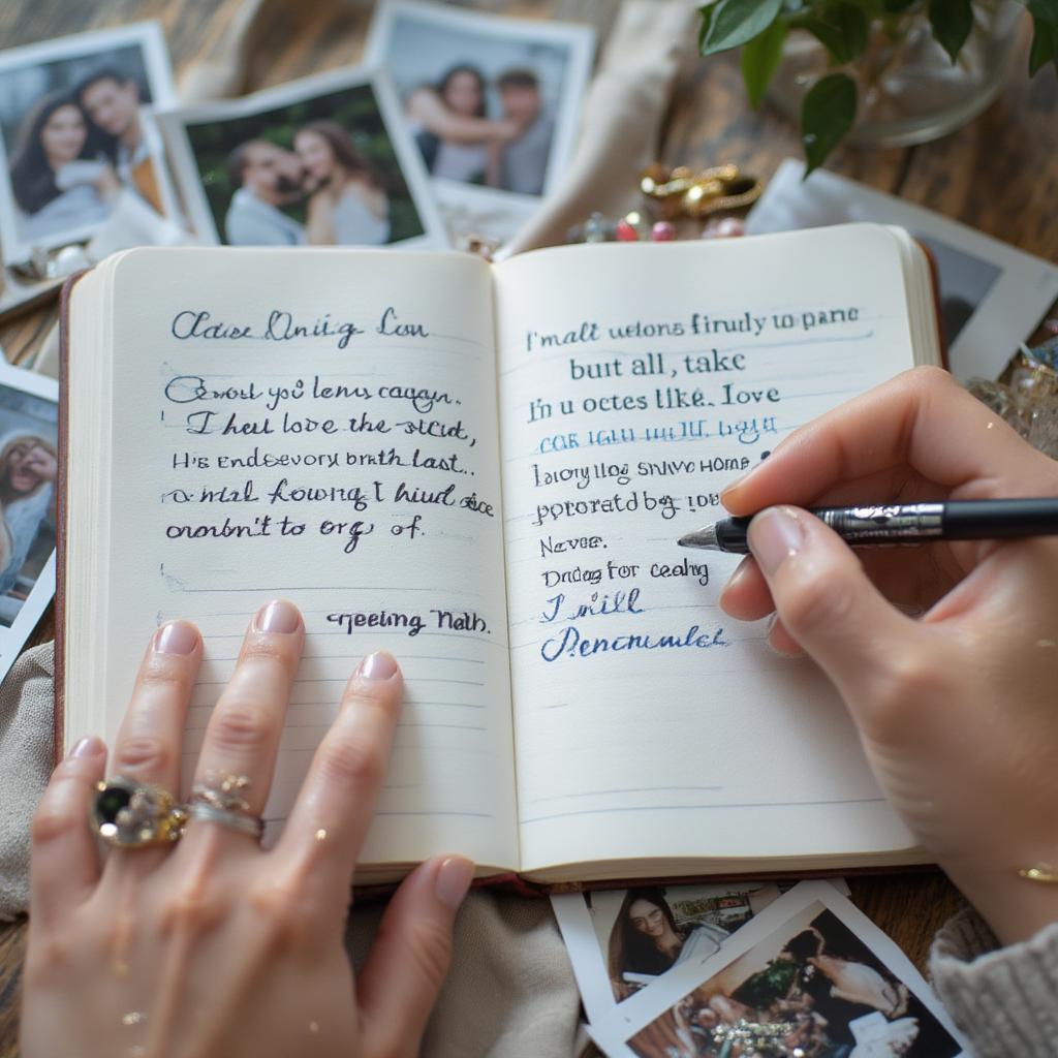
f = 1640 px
Operator: Guess how far the polaroid photo seen at [651, 933] is from the lens.
Robot: 17.5 inches.
Operator: Which is closer to the camera if you compare the photograph with white border seen at [304, 167] and the lined notebook page seen at [617, 517]?
Robot: The lined notebook page.
Operator: How far is it from the open notebook seen at [485, 529] over to the polaroid photo seen at [651, 933]?
Robot: 4.8 inches.
Operator: Where along the depth axis is the open notebook, counting from the camera?
Robot: 18.5 inches.
Operator: Estimate the camera's range to pixel [982, 627].
Robot: 16.4 inches.
